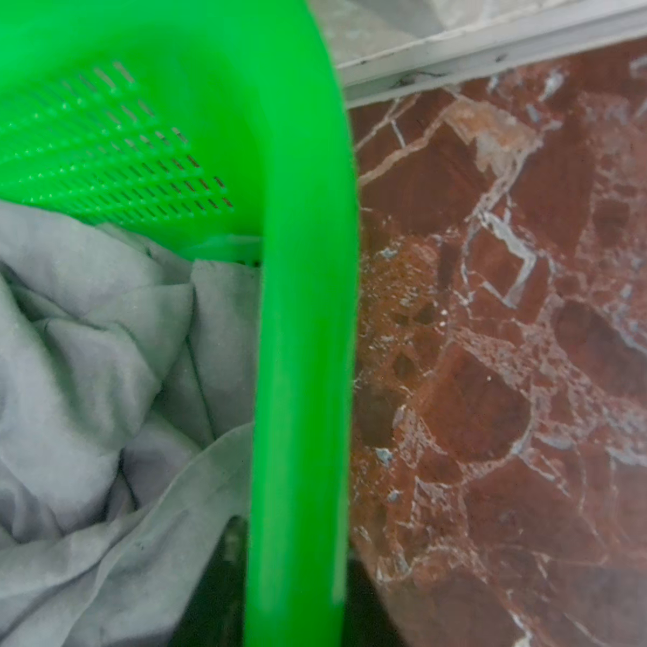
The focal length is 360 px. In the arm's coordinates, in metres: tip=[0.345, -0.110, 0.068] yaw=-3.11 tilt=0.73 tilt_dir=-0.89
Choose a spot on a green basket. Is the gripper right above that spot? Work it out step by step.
Green basket: at (158, 117)
Going straight down, the gripper lands at: (347, 470)
Error right in the image ≈ -0.028 m
Error up in the image ≈ 0.105 m
Image right, in the arm's axes = (cos(yaw), sin(yaw)) = (cos(-3.11), sin(-3.11)) = (-1.000, -0.032)
Image up, in the arm's axes = (-sin(yaw), cos(yaw)) = (0.032, -1.000)
Move = error right × image right + error up × image up = -0.028 × (-1.000, -0.032) + 0.105 × (0.032, -1.000) = (0.031, -0.104) m
Goal = tip + move = (0.345, -0.110) + (0.031, -0.104) = (0.376, -0.214) m
Length of the move = √(0.031² + (-0.104)²) = 0.109 m
Lined up (within 0.02 m)? 0.109 ≥ 0.02, so no
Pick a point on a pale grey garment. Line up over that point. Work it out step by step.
Pale grey garment: at (21, 486)
Going straight down, the gripper lands at: (347, 470)
Error right in the image ≈ -0.127 m
Error up in the image ≈ -0.008 m
Image right, in the arm's axes = (cos(yaw), sin(yaw)) = (cos(-3.11), sin(-3.11)) = (-1.000, -0.032)
Image up, in the arm's axes = (-sin(yaw), cos(yaw)) = (0.032, -1.000)
Move = error right × image right + error up × image up = -0.127 × (-1.000, -0.032) + (-0.008) × (0.032, -1.000) = (0.127, 0.012) m
Goal = tip + move = (0.345, -0.110) + (0.127, 0.012) = (0.472, -0.098) m
Length of the move = √(0.127² + 0.012²) = 0.128 m
Already lined up (within 0.02 m)? 0.128 ≥ 0.02, so no
